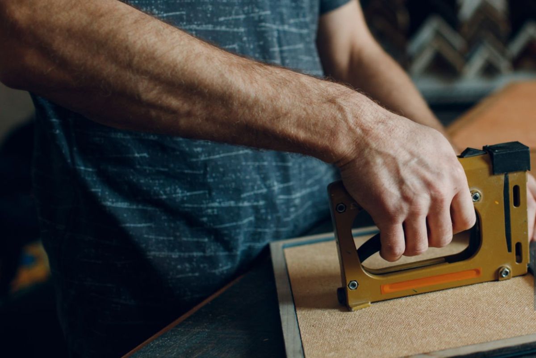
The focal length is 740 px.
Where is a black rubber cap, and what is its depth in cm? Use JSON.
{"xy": [509, 157], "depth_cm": 58.2}
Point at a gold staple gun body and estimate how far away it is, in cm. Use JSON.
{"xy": [455, 269], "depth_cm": 60.0}
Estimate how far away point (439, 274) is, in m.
0.599
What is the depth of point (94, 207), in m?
0.695
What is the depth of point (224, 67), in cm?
56.8
